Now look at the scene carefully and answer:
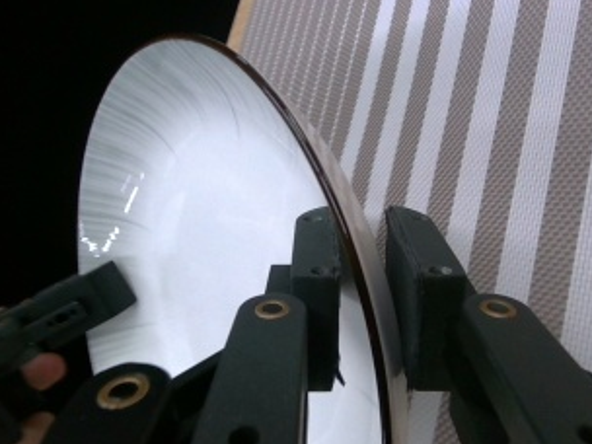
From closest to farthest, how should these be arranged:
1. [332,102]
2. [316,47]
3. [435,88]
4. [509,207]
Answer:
[509,207] → [435,88] → [332,102] → [316,47]

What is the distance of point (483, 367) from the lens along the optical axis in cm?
5.9

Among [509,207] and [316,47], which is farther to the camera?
[316,47]

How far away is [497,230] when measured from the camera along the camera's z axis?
143 mm

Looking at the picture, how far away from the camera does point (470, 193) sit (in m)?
0.154

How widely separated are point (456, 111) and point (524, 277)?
0.240 ft

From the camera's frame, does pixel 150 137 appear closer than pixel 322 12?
Yes

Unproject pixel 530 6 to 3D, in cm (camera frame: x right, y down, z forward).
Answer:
(9.0, -8.2, 15.4)

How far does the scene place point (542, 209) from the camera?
0.437ft

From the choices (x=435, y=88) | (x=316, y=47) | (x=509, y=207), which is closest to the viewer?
(x=509, y=207)

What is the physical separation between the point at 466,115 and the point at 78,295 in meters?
0.181

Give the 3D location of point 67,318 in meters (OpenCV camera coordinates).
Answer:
(-0.098, 0.042, 0.189)

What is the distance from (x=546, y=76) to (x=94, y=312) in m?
0.206

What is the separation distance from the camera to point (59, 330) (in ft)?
0.614

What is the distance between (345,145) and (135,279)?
0.406 ft

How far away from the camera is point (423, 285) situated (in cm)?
7.2

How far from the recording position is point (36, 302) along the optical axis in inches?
7.32

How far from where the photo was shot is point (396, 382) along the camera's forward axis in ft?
0.258

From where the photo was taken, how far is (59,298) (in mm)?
189

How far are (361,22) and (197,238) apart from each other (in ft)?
0.480

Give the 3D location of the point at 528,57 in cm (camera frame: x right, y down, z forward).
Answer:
(8.6, -6.1, 15.0)

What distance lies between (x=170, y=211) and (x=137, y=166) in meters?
0.025

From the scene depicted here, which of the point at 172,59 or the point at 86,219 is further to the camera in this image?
the point at 86,219
